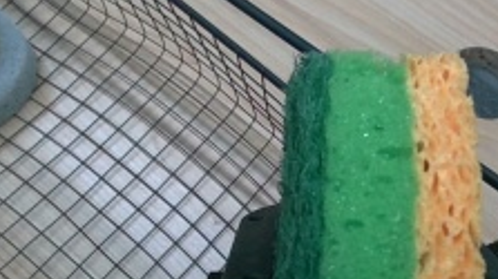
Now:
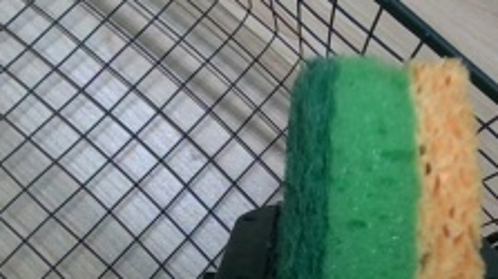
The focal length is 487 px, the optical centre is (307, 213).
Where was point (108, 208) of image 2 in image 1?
[156, 260]
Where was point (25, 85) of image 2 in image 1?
[97, 174]
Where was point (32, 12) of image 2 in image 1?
[102, 122]
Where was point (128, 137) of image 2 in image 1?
[169, 209]
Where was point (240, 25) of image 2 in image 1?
[248, 128]
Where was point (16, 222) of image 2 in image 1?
[92, 270]
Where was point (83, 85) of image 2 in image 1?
[138, 173]
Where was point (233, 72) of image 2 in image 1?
[243, 161]
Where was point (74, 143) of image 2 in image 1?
[132, 214]
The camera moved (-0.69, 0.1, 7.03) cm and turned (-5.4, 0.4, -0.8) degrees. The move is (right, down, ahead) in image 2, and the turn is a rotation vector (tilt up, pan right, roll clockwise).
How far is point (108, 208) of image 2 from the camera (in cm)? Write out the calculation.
In image 1: (156, 260)
Lens distortion: small
Without the rotation = (156, 260) rotated by (5.4, -0.4, 0.8) degrees = (153, 212)
Disparity in x = 153 − 108 = 45 px
Pixels from centre = 153 − 307 = -154 px
Depth = (focal length × move right − pixels from centre × move ahead) / disparity = (487 × (-0.69) − (-154) × 7.03) / 45 = (-336.03 − (-1082.62)) / 45 = 746.59 / 45 = 16.6 cm
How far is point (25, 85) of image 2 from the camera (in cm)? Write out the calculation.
In image 1: (97, 174)
Lens distortion: small
Without the rotation = (97, 174) rotated by (5.4, -0.4, 0.8) degrees = (91, 124)
Disparity in x = 91 − 25 = 66 px
Pixels from centre = 91 − 307 = -216 px
Depth = (focal length × move right − pixels from centre × move ahead) / disparity = (487 × (-0.69) − (-216) × 7.03) / 66 = (-336.03 − (-1518.48)) / 66 = 1182.45 / 66 = 17.9 cm
